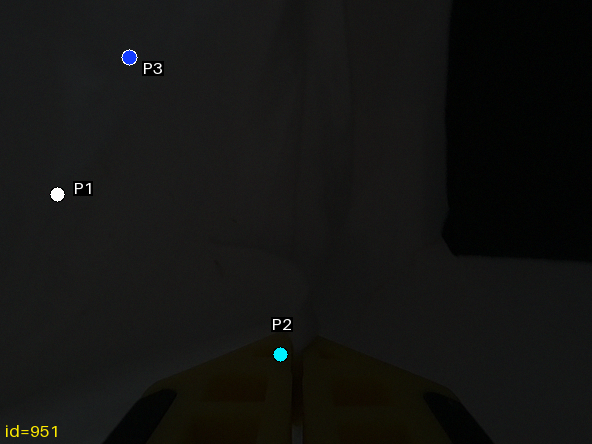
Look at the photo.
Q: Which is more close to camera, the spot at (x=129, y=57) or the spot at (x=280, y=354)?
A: the spot at (x=280, y=354)
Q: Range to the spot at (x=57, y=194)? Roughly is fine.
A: about 0.20 m
